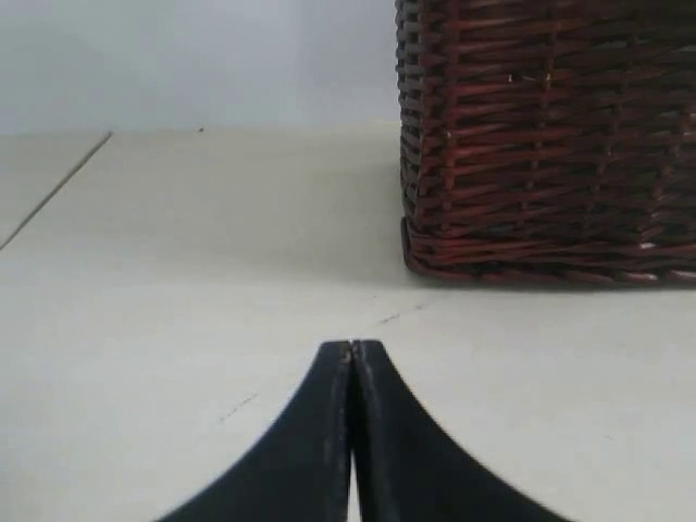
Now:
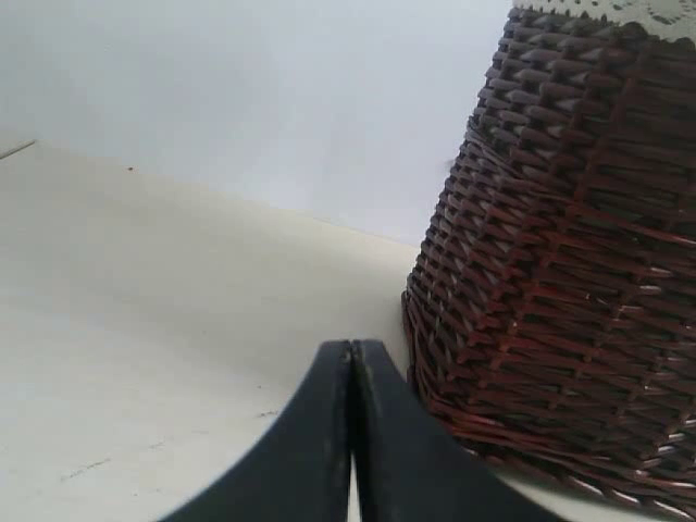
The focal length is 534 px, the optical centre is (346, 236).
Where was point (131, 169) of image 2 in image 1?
[201, 130]
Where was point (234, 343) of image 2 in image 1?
[342, 262]
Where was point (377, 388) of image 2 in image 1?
on the gripper
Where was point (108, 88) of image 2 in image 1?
[153, 57]
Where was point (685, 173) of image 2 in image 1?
out of view
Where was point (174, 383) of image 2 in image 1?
[296, 313]
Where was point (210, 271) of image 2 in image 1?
[301, 202]
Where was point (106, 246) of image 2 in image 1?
[200, 207]
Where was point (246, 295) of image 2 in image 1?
[341, 214]
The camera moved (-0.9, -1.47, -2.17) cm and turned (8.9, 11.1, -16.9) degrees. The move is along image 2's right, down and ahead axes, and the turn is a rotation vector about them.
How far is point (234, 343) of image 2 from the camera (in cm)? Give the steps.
In image 1: (342, 262)
Lens distortion: small
With the camera's turn undone = (342, 262) rotated by (-8.9, -11.1, 16.9) degrees = (217, 329)
Shift in x = 217 - 234 = -17 px
Pixels from centre = 217 - 346 = -129 px
Depth = (focal length × move right - pixels from centre × move ahead) / shift = (534 × (-0.9) - (-129) × (-2.17)) / (-17) = (-480.6 - 279.93) / (-17) = -760.53 / (-17) = 44.7 cm
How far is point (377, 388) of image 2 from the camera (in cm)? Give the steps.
In image 1: it moves with the camera, so can't triangulate
Depth ≈ 9.2 cm
